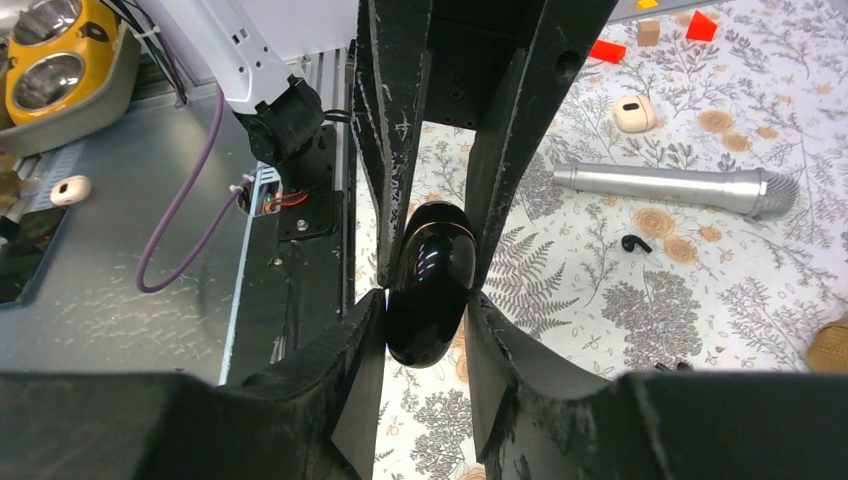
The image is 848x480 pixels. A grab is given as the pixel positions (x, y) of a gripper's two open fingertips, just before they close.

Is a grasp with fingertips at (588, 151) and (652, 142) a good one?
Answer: No

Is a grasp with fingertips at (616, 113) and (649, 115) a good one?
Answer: No

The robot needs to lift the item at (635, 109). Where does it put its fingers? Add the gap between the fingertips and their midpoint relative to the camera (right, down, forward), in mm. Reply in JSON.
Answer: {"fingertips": [[604, 115], [662, 123]], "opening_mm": 70, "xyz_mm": [261, -160, 548]}

